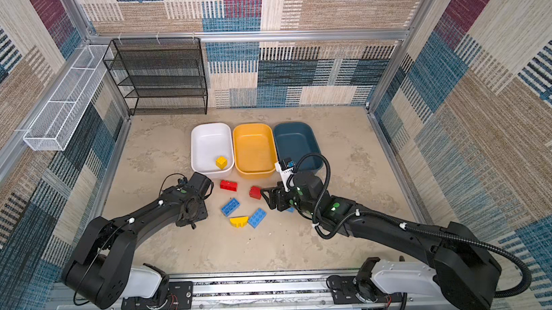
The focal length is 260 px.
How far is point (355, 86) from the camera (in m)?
1.185
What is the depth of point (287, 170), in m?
0.737
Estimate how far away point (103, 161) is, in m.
1.064
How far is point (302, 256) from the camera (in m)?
0.821
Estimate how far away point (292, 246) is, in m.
0.836
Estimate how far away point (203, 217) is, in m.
0.809
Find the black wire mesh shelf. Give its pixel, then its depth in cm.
(154, 76), 112.2 cm
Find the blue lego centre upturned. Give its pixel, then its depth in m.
(231, 206), 0.908 m
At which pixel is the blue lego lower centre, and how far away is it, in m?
(258, 216), 0.887 m
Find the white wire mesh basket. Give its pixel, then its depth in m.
(91, 65), 0.912 m
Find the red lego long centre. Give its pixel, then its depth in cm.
(224, 184), 95.4 cm
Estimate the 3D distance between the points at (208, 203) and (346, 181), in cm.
53.3
